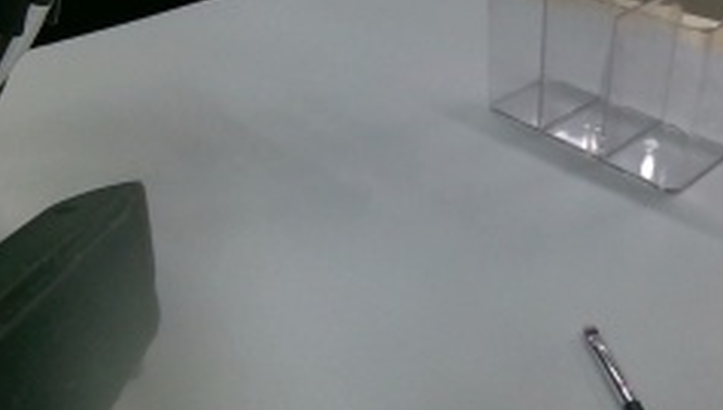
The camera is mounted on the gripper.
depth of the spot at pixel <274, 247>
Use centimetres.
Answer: That's 30.5 centimetres.
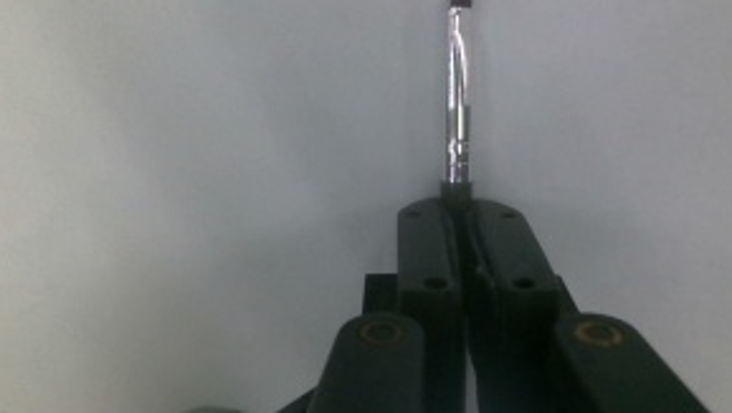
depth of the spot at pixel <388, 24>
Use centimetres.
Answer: That's 9.8 centimetres.
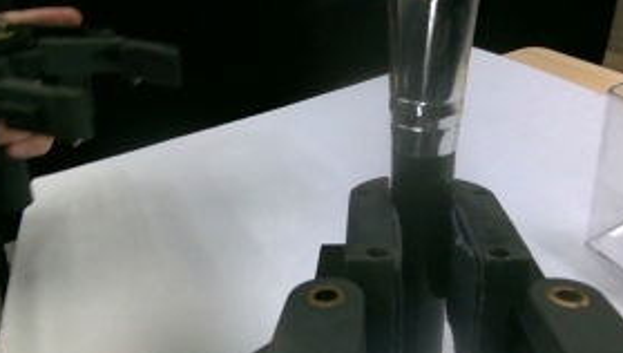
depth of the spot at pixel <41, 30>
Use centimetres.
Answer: That's 31.9 centimetres.
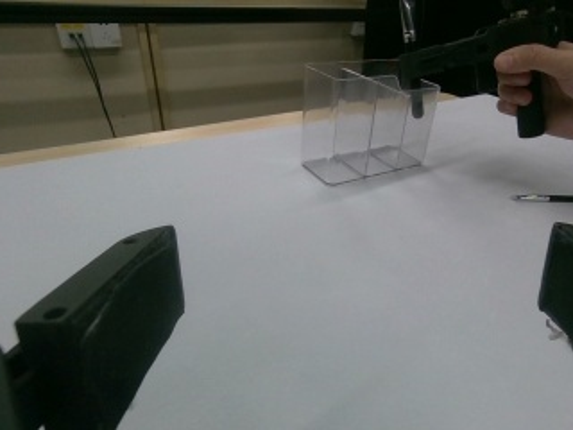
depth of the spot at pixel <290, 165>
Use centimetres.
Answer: That's 40.3 centimetres.
